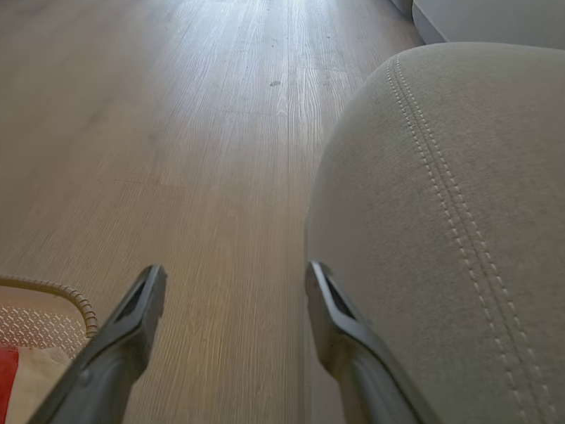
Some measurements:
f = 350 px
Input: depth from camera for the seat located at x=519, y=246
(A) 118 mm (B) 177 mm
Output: (B)
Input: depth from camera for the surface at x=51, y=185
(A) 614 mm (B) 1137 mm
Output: (A)
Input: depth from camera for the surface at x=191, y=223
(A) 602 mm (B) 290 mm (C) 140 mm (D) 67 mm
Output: (A)
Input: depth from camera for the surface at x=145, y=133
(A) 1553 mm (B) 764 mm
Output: (B)
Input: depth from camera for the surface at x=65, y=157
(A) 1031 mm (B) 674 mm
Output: (B)
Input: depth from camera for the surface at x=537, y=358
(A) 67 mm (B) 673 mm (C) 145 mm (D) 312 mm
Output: (C)
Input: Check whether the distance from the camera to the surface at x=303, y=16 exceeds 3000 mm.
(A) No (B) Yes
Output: (A)
